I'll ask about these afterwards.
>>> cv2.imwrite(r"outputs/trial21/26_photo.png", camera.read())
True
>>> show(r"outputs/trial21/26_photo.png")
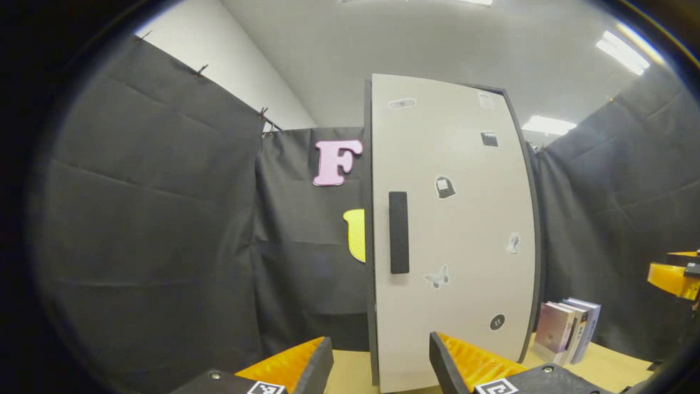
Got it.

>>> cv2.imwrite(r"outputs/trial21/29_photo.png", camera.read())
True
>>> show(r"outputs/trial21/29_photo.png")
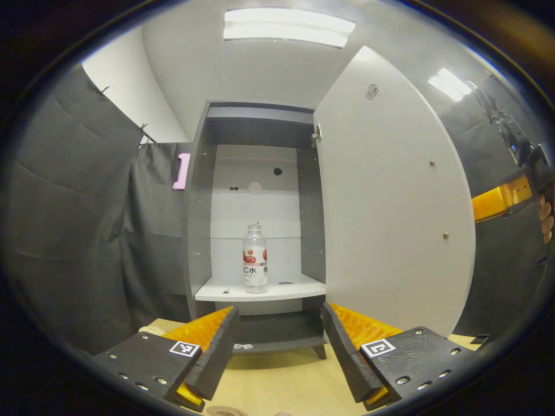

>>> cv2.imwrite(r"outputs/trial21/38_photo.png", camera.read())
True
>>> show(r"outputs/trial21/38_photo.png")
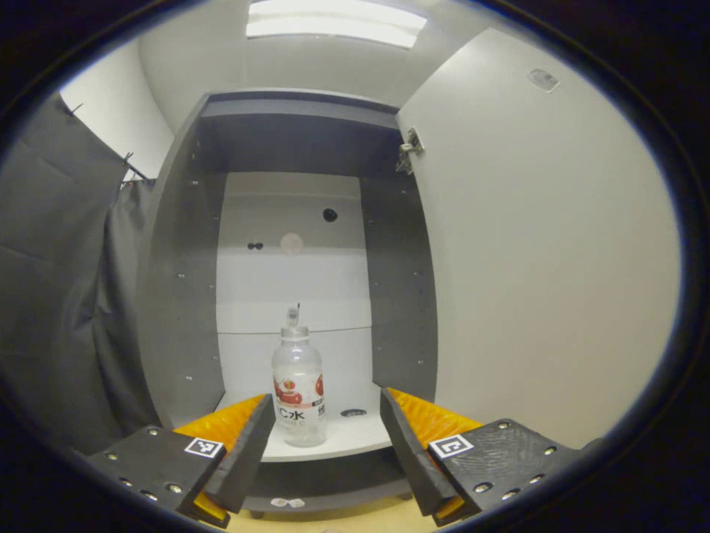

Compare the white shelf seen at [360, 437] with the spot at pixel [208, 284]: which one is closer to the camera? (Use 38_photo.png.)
Should be the white shelf seen at [360, 437].
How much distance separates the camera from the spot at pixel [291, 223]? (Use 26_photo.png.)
880 millimetres.
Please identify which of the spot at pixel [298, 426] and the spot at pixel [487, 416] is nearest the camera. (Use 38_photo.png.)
The spot at pixel [487, 416] is closer.
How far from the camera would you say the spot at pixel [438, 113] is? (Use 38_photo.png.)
Close to 263 millimetres.
